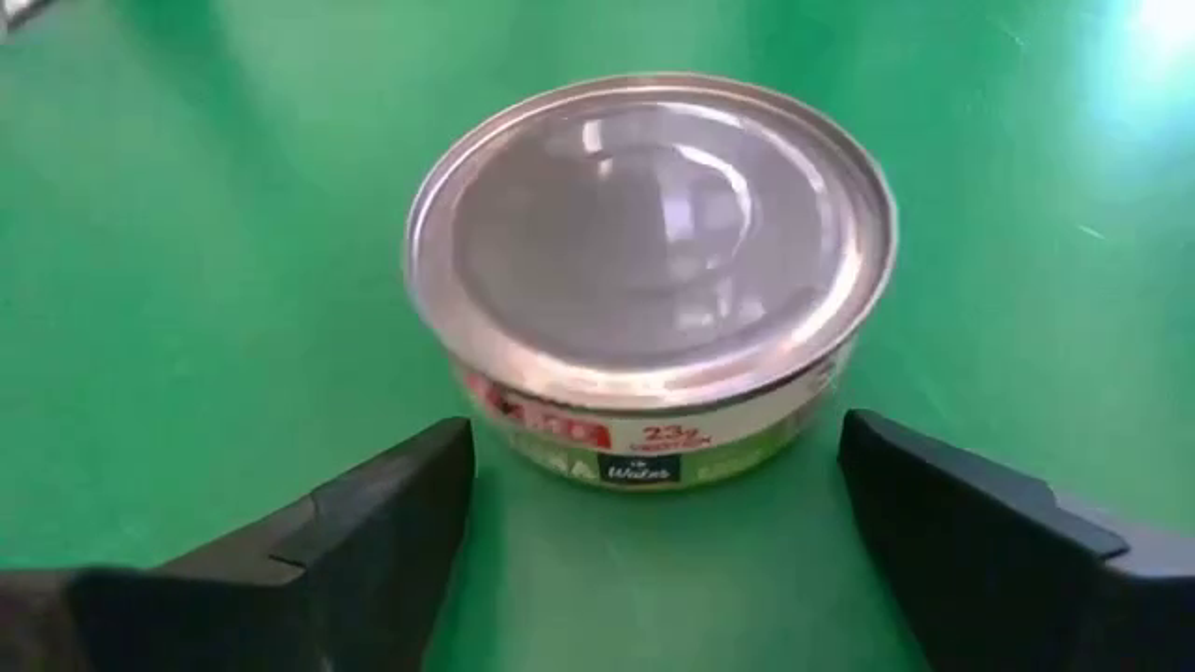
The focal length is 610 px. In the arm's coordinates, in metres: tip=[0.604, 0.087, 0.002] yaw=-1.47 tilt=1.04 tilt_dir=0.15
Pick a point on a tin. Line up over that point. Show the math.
Tin: pixel (650, 262)
Going straight down, the gripper lands at: (668, 438)
Offset right in the picture ~ -0.002 m
Offset up in the picture ~ 0.018 m
Picture right, in the arm's axes = (cos(yaw), sin(yaw)) = (cos(-1.47), sin(-1.47)) = (0.101, -0.995)
Picture up, in the arm's axes = (-sin(yaw), cos(yaw)) = (0.995, 0.101)
Move = offset right * picture right + offset up * picture up = -0.002 * (0.101, -0.995) + 0.018 * (0.995, 0.101) = (0.018, 0.004) m
Goal = tip + move = (0.604, 0.087) + (0.018, 0.004) = (0.622, 0.091) m
Length of the move = sqrt(0.018**2 + 0.004**2) = 0.018 m
Lined up before moving (within 0.02 m)? 0.018 < 0.02, so yes
